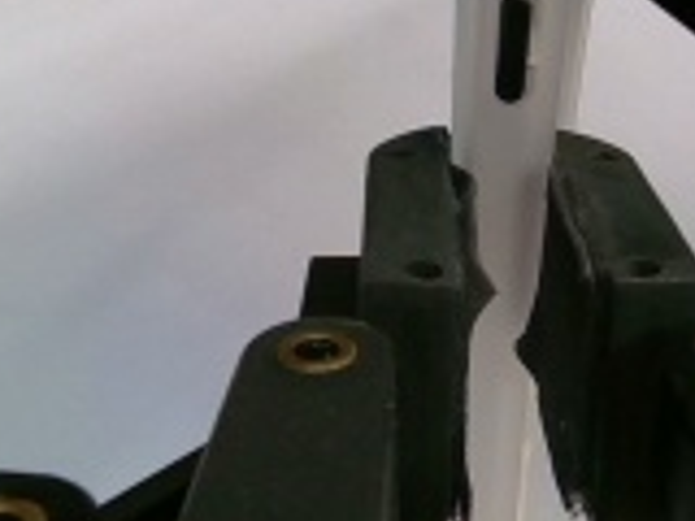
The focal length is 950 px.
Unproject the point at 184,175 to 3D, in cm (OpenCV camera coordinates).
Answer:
(-4.7, -2.5, 28.1)

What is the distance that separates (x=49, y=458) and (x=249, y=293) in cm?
7.1

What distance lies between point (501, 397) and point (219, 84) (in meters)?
0.207

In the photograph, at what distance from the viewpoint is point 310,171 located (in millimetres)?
305

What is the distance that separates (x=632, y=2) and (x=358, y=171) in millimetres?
250

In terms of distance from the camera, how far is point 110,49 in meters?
0.298

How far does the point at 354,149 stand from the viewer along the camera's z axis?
31.9cm

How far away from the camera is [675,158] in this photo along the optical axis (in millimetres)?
410

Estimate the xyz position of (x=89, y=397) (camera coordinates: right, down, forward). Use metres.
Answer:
(-0.060, 0.032, 0.227)

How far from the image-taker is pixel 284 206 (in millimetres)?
290

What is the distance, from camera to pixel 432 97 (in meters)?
0.356

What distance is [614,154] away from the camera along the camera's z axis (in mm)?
112

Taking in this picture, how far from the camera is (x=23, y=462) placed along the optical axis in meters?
0.213

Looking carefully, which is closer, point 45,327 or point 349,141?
point 45,327

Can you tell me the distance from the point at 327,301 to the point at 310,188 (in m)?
0.206

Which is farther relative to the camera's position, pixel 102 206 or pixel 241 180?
pixel 241 180

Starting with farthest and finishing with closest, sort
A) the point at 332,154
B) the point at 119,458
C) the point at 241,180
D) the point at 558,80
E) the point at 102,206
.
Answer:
1. the point at 332,154
2. the point at 241,180
3. the point at 102,206
4. the point at 119,458
5. the point at 558,80

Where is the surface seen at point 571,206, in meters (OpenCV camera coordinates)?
(0.023, -0.006, 0.096)

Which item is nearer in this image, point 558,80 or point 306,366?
point 306,366

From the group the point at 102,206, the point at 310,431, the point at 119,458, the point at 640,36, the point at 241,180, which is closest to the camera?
the point at 310,431

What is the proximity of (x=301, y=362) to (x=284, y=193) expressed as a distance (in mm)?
220

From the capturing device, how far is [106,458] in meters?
0.221

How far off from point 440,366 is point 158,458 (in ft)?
0.510
